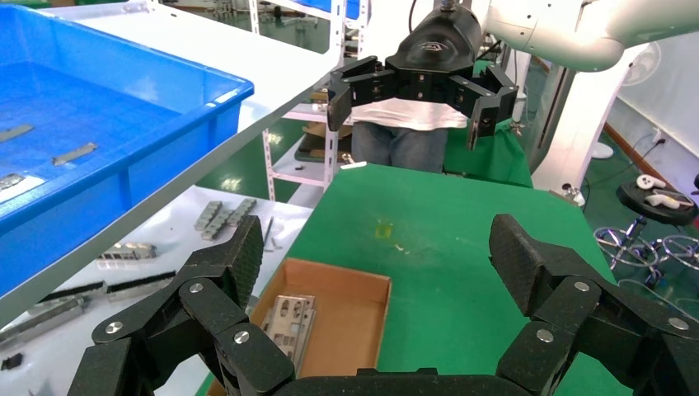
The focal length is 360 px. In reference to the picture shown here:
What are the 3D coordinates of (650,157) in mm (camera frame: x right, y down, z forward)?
(2234, -337, 2640)

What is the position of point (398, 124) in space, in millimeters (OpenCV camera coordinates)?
(153, -248, 1139)

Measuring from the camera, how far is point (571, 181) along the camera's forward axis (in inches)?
70.35

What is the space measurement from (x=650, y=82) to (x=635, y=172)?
2.359 feet

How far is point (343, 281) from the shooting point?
0.580 meters

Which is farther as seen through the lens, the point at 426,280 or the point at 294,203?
the point at 294,203

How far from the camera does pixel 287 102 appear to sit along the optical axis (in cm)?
55.8

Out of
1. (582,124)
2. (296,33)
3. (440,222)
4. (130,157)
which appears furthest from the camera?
(296,33)

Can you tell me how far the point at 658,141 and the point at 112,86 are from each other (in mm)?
3320

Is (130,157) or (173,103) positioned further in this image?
(173,103)

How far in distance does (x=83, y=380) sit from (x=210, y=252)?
2.11 inches

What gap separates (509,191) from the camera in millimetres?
890

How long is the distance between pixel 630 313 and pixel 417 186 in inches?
31.65

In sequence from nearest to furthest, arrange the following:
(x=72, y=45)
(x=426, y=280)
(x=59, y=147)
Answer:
(x=59, y=147)
(x=72, y=45)
(x=426, y=280)

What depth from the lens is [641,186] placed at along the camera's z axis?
1.658 meters

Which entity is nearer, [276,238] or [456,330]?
[456,330]

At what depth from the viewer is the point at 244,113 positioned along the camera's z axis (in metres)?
0.509

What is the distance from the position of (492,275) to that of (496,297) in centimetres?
5.2

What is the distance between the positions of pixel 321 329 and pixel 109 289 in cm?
45.8

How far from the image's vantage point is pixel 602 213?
224.3 cm

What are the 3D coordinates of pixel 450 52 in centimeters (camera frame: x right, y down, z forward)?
(8.9, -13.4, 31.8)

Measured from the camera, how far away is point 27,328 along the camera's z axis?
599mm

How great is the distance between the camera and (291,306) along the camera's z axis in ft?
1.738
